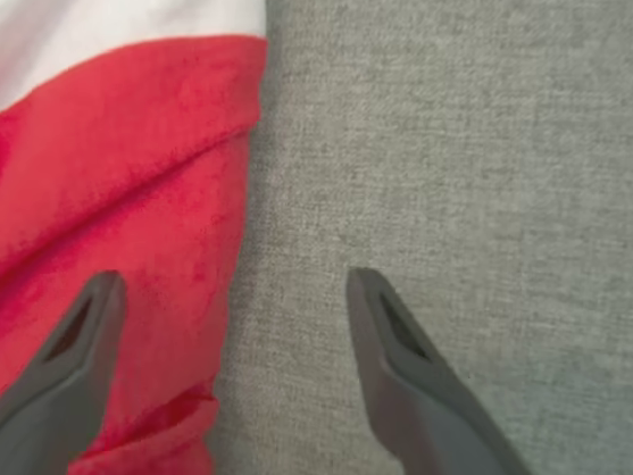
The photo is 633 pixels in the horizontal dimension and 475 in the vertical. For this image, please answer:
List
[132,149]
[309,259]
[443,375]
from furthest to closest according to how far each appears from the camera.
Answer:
1. [309,259]
2. [132,149]
3. [443,375]

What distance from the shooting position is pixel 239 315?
132mm

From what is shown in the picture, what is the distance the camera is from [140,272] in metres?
0.11

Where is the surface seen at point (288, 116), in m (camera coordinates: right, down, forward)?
(-0.007, -0.029, 0.134)

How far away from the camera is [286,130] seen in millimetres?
133

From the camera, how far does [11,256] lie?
0.11 meters

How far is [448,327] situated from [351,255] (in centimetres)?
2.5

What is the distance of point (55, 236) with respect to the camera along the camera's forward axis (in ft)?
0.36

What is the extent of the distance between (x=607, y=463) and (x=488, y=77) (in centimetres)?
8.0

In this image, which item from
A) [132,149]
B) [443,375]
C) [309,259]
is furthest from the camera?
[309,259]

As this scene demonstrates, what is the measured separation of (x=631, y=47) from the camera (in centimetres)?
12.2

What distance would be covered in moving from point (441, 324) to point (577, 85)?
0.06m

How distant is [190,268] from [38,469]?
0.06 m

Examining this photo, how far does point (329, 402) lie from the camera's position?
0.13m

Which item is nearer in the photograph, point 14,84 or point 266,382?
point 14,84

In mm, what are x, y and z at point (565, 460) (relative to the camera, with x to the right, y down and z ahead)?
(48, 44, 118)

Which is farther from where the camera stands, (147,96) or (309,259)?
(309,259)

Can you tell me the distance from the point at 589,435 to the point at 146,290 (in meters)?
0.09

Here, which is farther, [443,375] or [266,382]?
[266,382]

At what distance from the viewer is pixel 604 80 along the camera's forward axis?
0.400ft

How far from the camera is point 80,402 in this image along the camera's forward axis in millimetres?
76

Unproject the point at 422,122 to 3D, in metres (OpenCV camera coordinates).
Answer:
(0.022, -0.025, 0.128)

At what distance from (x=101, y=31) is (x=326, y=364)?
8.6 cm
